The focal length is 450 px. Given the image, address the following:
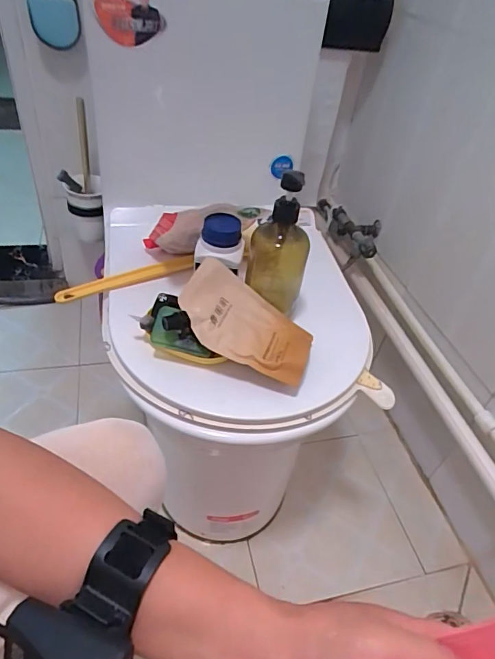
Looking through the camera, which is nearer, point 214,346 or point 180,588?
point 180,588

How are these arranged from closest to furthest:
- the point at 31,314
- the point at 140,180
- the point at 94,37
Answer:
1. the point at 94,37
2. the point at 140,180
3. the point at 31,314

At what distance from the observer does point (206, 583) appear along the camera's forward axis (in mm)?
256

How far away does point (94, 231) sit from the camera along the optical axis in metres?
1.00

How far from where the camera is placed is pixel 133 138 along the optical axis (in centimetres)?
89.4

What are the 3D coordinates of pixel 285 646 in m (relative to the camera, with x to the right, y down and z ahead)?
(0.020, 0.166, 0.237)

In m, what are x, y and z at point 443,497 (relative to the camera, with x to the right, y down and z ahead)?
(0.399, 0.343, 0.921)

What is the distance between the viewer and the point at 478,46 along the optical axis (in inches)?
31.25

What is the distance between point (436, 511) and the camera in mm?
913

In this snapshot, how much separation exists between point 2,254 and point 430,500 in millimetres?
1208

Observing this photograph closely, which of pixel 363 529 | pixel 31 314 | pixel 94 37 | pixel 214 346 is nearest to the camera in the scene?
pixel 214 346

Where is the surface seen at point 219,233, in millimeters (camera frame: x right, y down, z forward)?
(-35, -118, 560)

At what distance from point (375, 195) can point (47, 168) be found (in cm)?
80.2

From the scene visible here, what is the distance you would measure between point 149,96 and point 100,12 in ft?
0.62

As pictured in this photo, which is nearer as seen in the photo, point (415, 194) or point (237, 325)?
point (237, 325)

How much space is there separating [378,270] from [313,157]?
1.064 feet

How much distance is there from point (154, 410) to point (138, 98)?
582mm

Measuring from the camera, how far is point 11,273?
45.98 inches

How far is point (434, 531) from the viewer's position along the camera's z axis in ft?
2.96

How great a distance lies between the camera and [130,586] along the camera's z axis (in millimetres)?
252

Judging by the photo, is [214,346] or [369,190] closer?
[214,346]

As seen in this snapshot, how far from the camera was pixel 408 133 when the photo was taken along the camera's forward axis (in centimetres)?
106.5

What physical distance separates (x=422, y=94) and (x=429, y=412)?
68.3 centimetres
